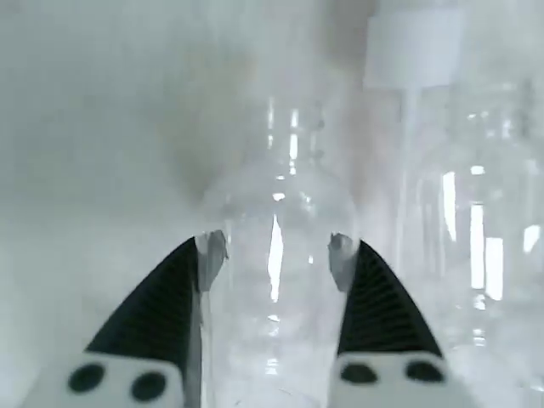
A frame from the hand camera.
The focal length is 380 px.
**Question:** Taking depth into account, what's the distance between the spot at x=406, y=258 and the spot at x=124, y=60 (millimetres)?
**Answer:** 124 mm

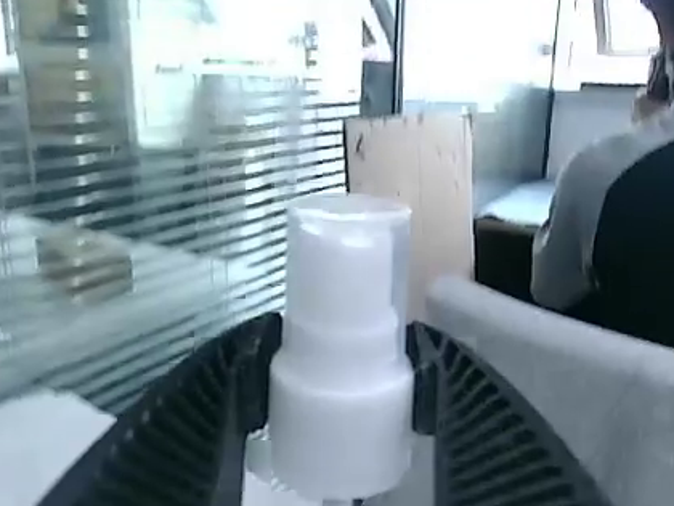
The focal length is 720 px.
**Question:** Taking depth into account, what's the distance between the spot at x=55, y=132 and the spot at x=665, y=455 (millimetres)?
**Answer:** 746 mm

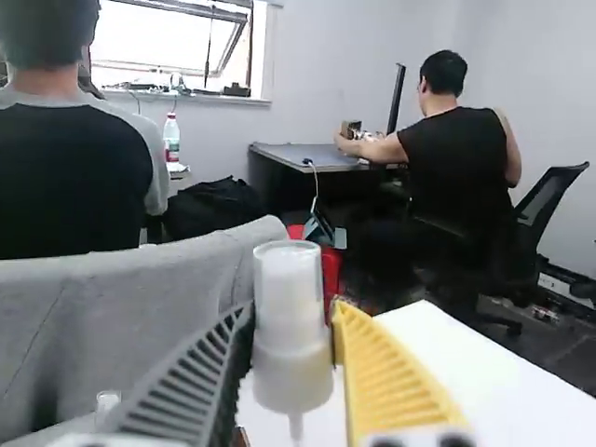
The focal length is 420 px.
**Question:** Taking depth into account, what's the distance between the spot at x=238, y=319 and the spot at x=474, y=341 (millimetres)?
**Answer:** 653 mm

